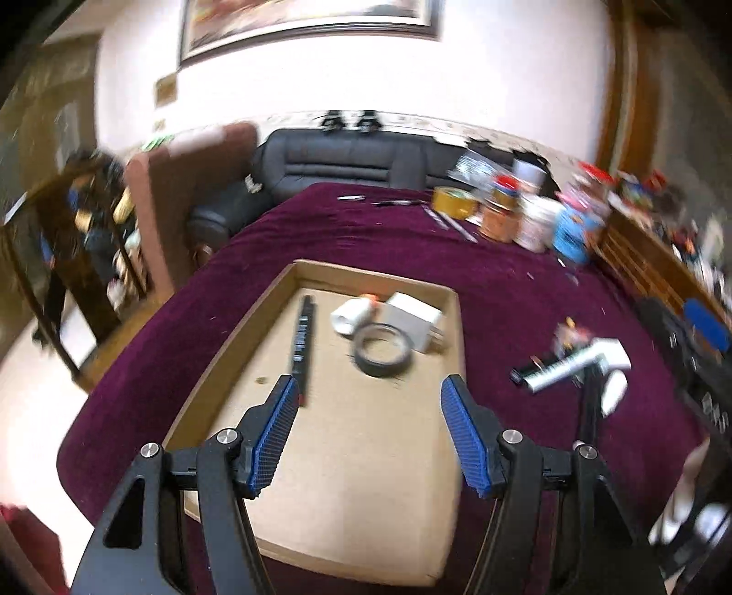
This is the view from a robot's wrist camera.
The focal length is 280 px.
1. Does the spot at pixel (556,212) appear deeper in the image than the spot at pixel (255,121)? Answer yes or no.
No.
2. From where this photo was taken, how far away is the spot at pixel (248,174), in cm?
~149.8 cm.
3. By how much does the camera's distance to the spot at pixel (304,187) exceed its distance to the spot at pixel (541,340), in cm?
~109.4 cm.
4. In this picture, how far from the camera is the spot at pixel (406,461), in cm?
~19.6 cm.
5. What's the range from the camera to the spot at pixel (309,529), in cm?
~14.8 cm.
